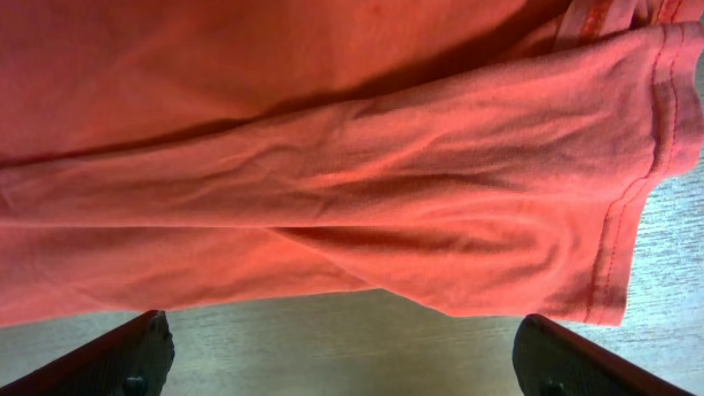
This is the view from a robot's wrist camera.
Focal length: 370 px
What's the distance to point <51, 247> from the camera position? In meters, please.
0.237 m

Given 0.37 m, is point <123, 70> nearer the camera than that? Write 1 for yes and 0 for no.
1

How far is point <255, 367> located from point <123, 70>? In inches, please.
8.0 in

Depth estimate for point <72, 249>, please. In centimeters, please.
23.5 cm

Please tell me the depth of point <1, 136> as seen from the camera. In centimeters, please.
21.1 cm

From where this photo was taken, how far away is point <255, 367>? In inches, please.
10.1 in

